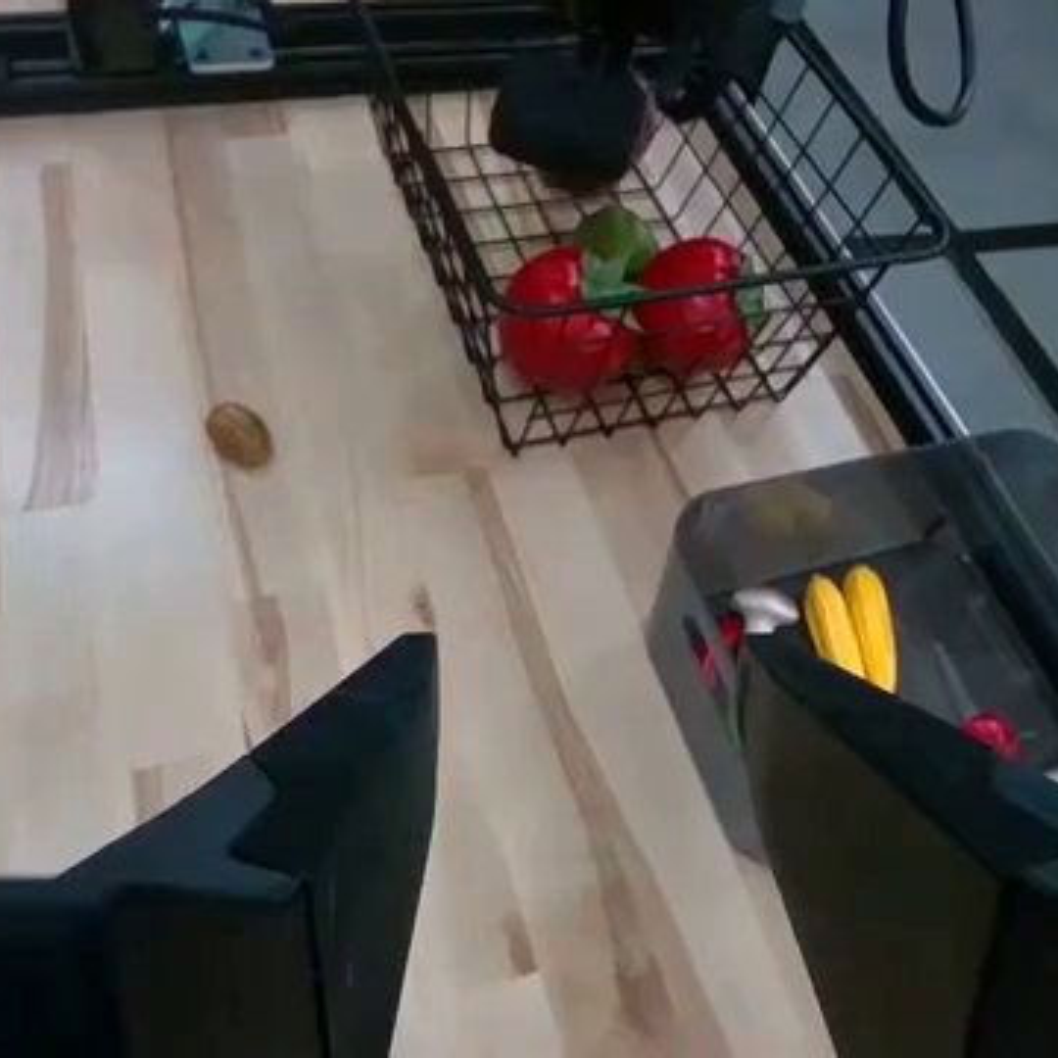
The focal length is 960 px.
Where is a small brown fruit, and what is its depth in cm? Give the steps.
Pixel: (236, 427)
Edges: (213, 409), (267, 464)
Apparent size = sqrt((267 - 213)^2 + (464 - 409)^2) = 77 px
True size ≈ 3.5 cm
Depth = focal length * true size / apparent size = 960 * 3.5 / 77 = 43.6 cm
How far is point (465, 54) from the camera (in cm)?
62.5
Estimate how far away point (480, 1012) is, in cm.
34.0
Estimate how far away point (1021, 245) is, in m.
2.001
